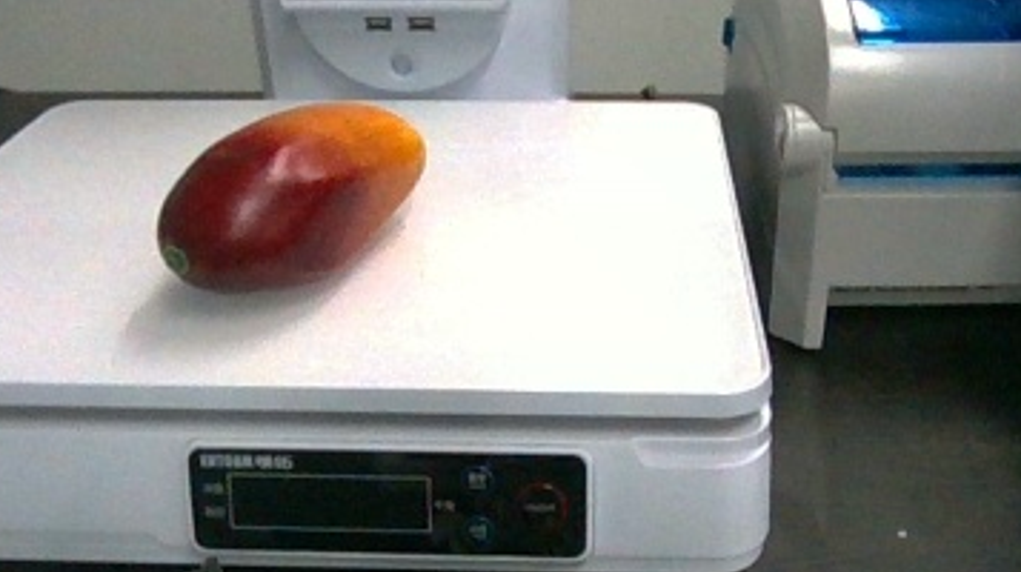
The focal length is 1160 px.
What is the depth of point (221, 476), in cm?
37.8
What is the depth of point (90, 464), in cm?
38.3
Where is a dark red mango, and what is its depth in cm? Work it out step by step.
Position in the image: (290, 193)
Endpoints: (272, 116), (313, 280)
Size in pixels = √((313 − 272)² + (280 − 116)²) = 169 px
Real size ≈ 6.3 cm
Distance = focal length × real size ÷ size in pixels = 1160 × 6.3 ÷ 169 = 43.2 cm
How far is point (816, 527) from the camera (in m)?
0.447
